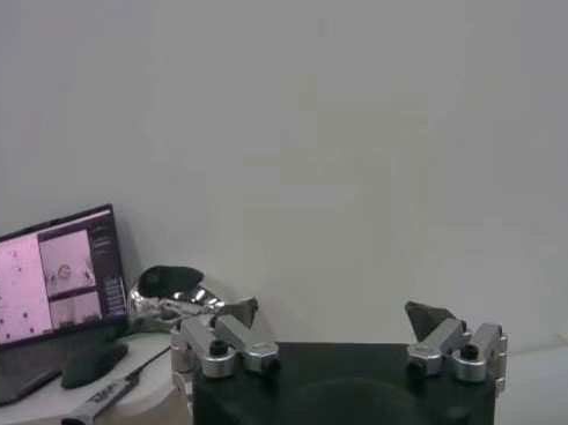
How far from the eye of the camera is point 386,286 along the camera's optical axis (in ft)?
2.22

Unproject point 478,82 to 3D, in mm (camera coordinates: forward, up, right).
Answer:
(616, 219, 327)

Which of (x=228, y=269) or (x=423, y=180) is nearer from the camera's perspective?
(x=423, y=180)

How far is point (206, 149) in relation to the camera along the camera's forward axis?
75.3 cm

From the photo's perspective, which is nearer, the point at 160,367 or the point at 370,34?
the point at 160,367

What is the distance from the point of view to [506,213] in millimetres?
616

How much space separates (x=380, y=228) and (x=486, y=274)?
0.655 ft

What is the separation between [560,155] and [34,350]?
1.02 m

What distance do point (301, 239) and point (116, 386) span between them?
0.38 m

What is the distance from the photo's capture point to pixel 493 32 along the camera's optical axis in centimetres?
60.5

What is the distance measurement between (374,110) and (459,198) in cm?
21.4

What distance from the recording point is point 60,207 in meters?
0.85

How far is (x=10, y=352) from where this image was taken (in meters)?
0.81

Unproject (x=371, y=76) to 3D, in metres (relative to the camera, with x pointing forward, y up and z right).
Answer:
(0.662, 0.238, 0.156)

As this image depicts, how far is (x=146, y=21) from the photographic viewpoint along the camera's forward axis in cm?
77.3

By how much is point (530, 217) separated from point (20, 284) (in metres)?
1.01

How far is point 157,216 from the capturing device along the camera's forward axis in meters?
0.79

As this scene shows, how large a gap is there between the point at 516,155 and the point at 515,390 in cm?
37.7

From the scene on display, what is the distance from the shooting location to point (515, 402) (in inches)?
20.77

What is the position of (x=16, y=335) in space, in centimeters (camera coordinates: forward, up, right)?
(84.9, -26.1, -56.2)

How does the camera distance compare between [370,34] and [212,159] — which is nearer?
[370,34]

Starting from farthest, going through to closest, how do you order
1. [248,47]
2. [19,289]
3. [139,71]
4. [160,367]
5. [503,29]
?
[19,289] → [139,71] → [248,47] → [503,29] → [160,367]

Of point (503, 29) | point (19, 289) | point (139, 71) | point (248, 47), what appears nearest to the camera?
point (503, 29)
